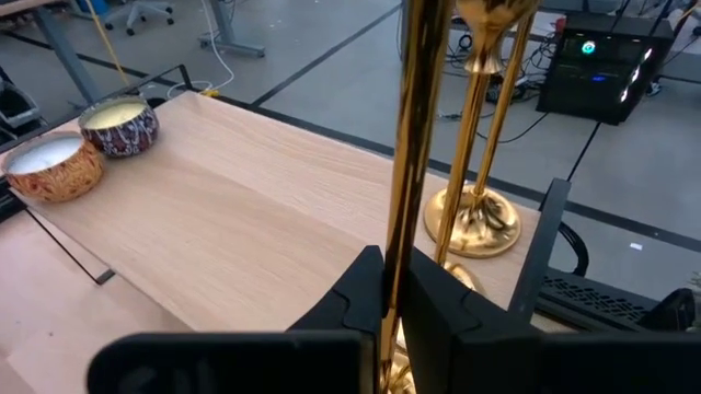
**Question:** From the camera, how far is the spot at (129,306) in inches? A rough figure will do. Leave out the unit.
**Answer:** 15

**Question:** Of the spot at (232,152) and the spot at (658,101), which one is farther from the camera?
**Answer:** spot at (658,101)

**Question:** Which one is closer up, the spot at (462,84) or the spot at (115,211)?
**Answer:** spot at (115,211)

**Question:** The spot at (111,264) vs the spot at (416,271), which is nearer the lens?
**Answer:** spot at (416,271)

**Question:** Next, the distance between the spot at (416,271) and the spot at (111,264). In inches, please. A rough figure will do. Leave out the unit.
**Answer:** 10

